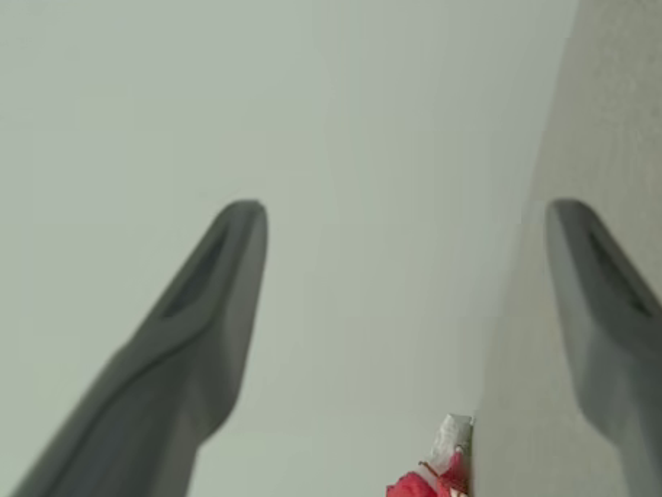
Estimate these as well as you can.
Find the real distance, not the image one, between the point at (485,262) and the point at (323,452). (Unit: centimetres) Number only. 43
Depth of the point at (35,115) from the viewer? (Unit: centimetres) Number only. 71
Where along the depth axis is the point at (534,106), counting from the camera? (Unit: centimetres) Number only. 66
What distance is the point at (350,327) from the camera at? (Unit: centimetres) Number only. 89
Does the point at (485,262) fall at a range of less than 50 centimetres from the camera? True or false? false
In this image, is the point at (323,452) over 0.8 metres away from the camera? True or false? true
